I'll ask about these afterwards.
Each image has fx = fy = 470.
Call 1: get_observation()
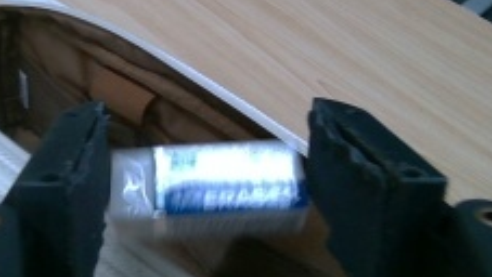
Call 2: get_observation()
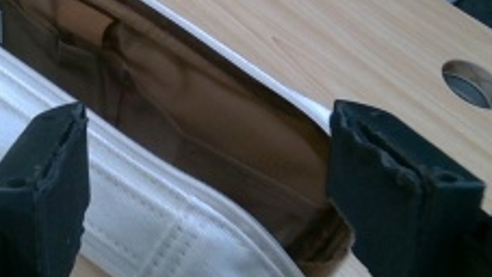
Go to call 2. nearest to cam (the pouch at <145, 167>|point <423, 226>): Point <423, 226>.
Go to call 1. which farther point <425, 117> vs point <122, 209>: Point <425, 117>.
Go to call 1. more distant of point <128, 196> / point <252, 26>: Point <252, 26>.
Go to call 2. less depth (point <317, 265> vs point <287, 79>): Point <317, 265>.
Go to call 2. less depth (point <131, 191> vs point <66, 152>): Point <66, 152>.
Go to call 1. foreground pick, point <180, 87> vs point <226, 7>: Point <180, 87>.
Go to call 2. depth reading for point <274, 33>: 14.0 inches.
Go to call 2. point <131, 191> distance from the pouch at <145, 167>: 0.3 inches.
